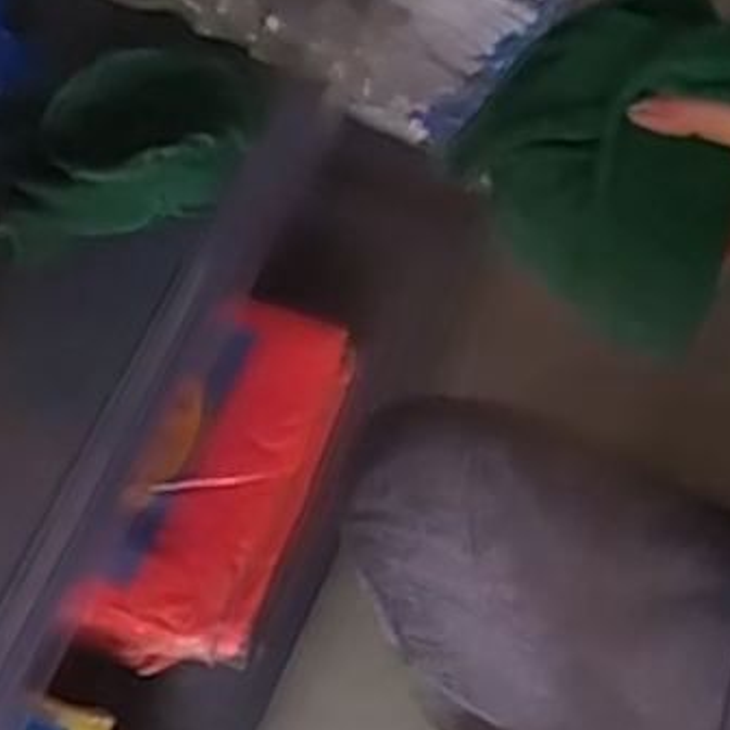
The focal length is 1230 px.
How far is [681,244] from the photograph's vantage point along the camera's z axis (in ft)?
1.513

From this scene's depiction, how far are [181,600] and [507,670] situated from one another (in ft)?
0.984

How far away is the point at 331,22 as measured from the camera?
0.602 meters

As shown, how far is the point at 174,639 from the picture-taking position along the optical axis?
782 mm

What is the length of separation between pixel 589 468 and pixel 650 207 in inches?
5.84

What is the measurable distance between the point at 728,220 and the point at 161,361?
49.1 centimetres

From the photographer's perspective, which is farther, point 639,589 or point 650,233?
point 639,589

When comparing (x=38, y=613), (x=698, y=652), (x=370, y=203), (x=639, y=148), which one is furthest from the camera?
(x=370, y=203)

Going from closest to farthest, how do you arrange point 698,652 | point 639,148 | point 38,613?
point 639,148 → point 698,652 → point 38,613

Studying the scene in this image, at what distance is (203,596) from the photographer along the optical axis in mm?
784

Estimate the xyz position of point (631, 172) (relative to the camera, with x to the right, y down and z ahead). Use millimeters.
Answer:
(97, -70, 444)

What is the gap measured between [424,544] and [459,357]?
1.863ft

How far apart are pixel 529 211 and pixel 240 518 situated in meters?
0.391

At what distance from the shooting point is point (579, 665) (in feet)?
1.749

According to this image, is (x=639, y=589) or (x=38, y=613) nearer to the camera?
(x=639, y=589)

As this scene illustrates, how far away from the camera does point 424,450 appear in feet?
1.837

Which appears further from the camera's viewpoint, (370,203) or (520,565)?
(370,203)

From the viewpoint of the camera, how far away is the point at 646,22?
1.490ft

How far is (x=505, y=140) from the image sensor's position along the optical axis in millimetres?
490

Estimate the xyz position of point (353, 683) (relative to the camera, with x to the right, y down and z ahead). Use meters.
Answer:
(-0.009, 0.247, 0.951)

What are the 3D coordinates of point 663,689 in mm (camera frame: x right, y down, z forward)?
(130, 142, 525)

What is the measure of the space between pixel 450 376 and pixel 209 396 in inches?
12.60

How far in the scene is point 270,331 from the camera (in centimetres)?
87.5
